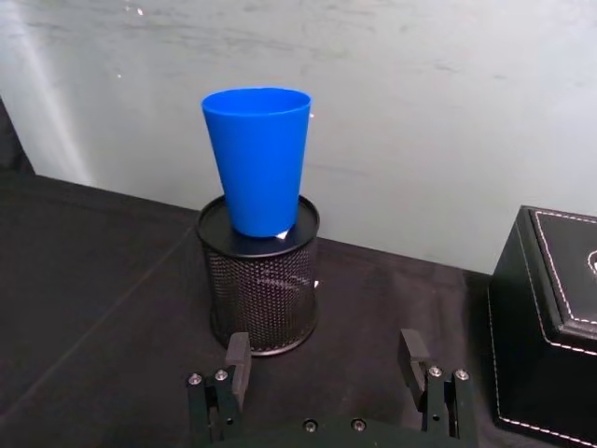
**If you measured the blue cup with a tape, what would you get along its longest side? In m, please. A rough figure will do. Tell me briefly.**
Roughly 0.10 meters at its longest.

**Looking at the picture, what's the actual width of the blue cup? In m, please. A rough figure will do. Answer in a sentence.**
It's about 0.05 meters across.

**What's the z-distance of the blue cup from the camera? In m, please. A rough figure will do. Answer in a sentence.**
It's roughly 0.19 meters from the lens.

